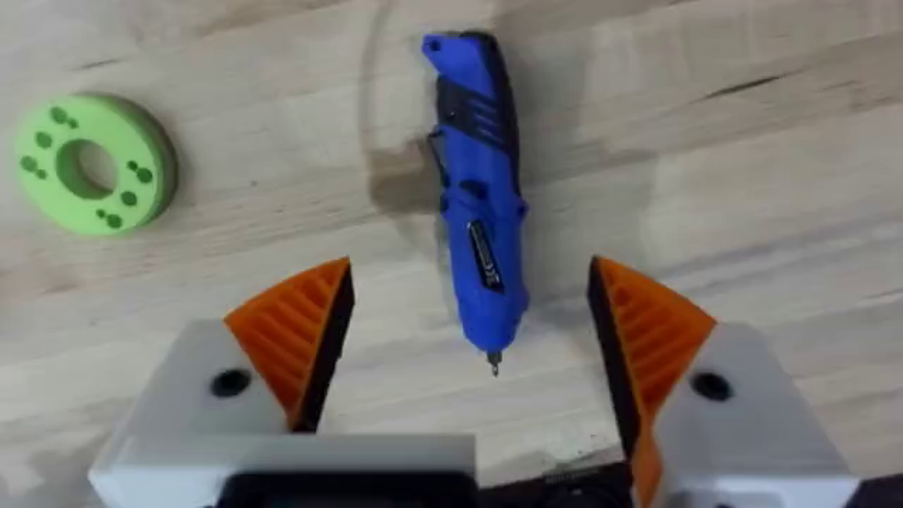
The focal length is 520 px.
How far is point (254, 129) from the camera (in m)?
0.33
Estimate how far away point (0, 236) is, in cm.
35.2
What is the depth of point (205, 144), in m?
0.34
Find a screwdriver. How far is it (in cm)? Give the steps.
Pixel: (477, 212)
Opposite edges: (462, 33), (497, 366)
Span in the image = √((497 - 462)² + (366 - 33)²) = 335 px
Physical span ≈ 21.5 cm
Depth = focal length · physical span / span in the image = 520 · 21.5 / 335 = 33.4 cm
